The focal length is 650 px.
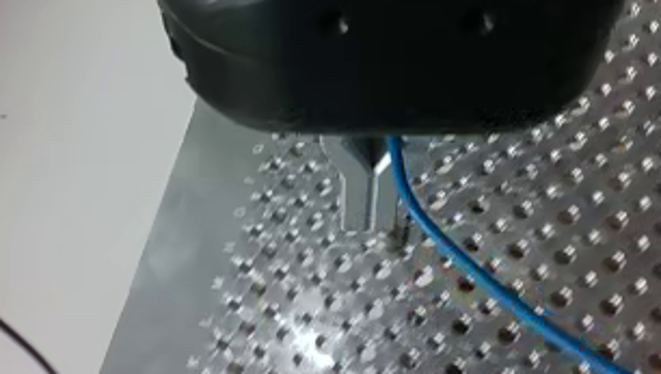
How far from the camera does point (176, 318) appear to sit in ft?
1.094

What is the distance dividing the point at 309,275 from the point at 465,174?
0.300 ft

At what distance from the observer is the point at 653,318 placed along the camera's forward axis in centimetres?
27.7

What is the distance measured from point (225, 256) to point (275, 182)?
0.153 ft

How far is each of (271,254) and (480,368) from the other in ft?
0.379

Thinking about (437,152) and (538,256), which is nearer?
(538,256)

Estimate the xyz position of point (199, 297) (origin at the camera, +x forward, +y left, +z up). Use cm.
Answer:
(33.5, 6.7, -5.6)

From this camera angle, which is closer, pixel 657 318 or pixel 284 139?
pixel 657 318

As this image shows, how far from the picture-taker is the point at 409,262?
314 mm

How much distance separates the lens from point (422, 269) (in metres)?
0.311

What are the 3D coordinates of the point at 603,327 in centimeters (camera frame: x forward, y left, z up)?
(28.1, -11.5, -5.9)

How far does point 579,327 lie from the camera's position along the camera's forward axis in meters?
0.284

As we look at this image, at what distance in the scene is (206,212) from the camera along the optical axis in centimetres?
35.5

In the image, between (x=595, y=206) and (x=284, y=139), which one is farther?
(x=284, y=139)

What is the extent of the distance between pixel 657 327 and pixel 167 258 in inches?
9.24

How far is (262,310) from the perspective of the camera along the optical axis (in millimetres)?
324

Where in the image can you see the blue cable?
(502,299)

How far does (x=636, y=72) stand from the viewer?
0.324 metres
